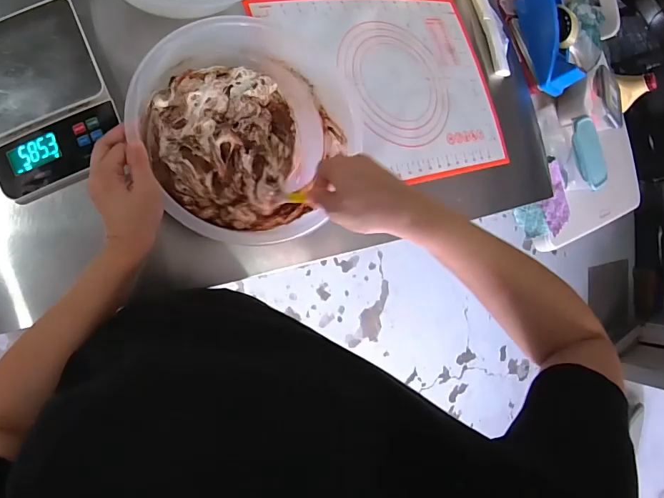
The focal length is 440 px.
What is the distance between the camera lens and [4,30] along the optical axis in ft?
1.16

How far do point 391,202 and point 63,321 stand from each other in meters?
0.28

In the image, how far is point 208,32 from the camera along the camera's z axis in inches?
16.51

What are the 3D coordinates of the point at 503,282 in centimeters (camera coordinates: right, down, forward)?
(13.8, 2.4, 32.8)

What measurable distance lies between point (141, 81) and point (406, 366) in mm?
1523

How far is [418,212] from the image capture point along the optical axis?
34.9cm

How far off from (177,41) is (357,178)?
22.9cm

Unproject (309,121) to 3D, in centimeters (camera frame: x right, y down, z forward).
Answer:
(-2.1, -15.2, 51.6)

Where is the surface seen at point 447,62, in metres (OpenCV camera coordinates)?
(0.221, -0.310, 0.694)

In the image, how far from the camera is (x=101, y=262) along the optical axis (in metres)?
0.34

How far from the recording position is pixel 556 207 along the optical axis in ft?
2.82

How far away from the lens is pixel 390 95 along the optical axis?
62.5cm

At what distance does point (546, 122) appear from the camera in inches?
34.99

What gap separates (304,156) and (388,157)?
143 millimetres

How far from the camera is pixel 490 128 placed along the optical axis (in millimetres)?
717

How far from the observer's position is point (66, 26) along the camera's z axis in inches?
15.11
